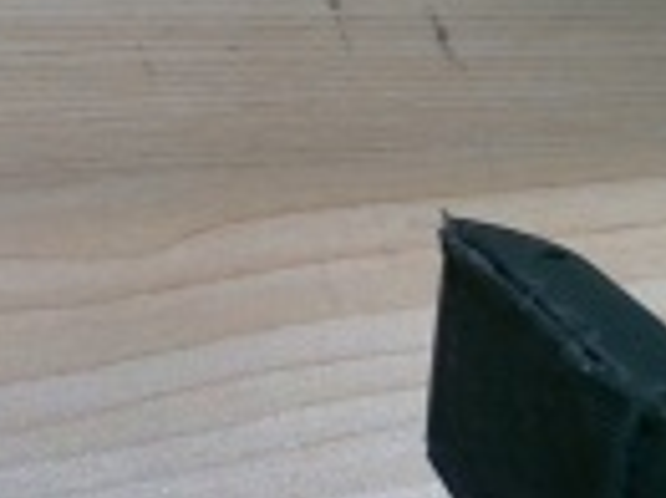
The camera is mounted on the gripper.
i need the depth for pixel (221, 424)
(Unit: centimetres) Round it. About 17 centimetres.
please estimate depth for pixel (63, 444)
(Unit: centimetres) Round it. About 16 centimetres.
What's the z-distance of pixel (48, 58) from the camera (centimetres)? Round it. About 21 centimetres.
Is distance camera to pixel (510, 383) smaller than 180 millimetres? Yep.
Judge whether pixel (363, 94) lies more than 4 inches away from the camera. Yep.
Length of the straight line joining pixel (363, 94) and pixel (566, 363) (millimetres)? About 142 millimetres.
